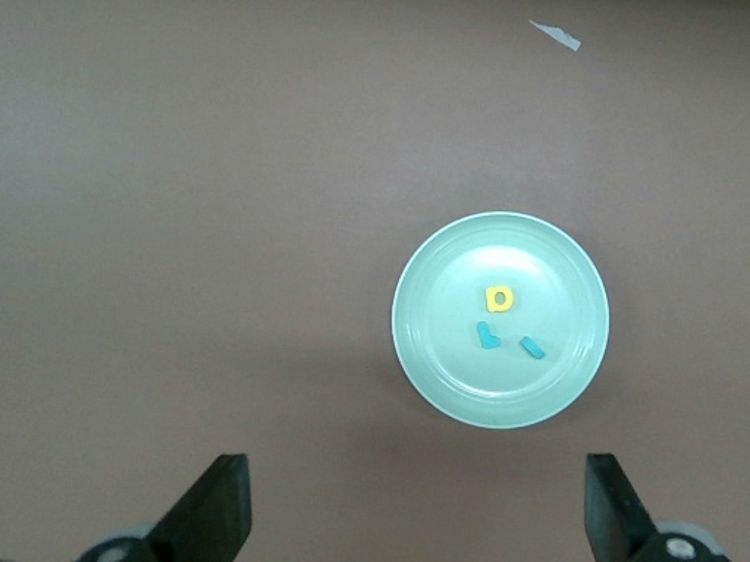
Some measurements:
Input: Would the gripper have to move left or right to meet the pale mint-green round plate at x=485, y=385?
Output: right
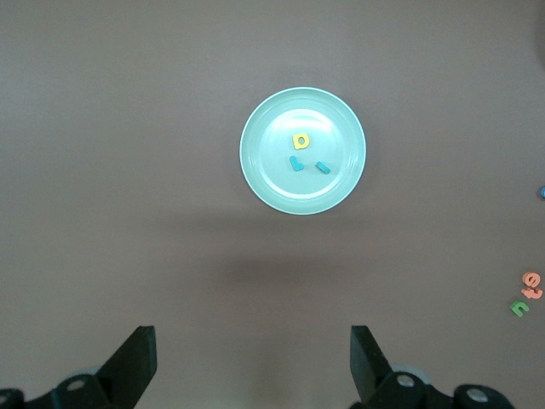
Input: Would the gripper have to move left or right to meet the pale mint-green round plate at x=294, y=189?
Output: right
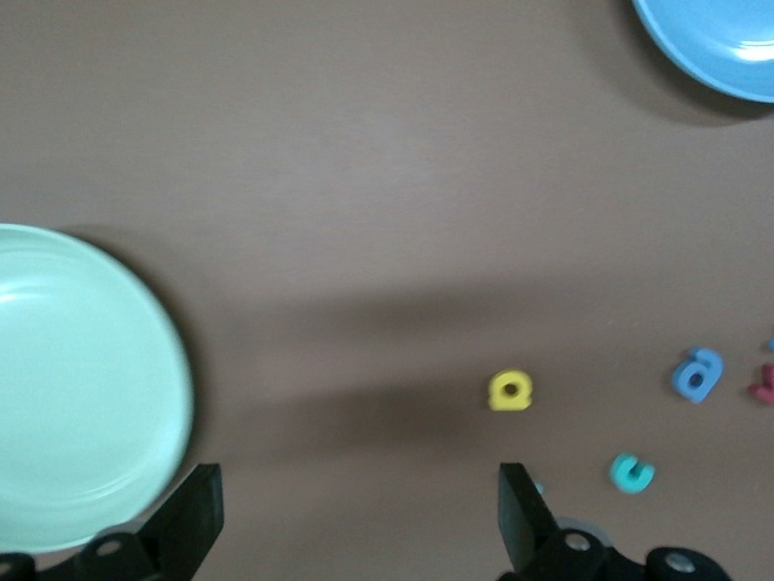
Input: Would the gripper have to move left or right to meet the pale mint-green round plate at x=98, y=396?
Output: left
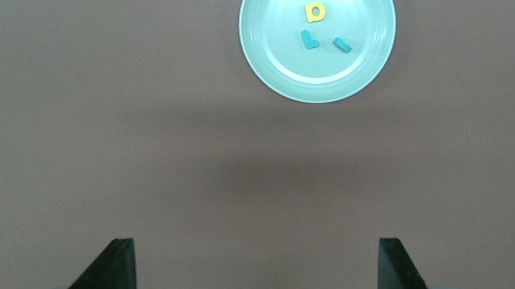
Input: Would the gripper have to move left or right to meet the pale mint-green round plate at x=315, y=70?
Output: right
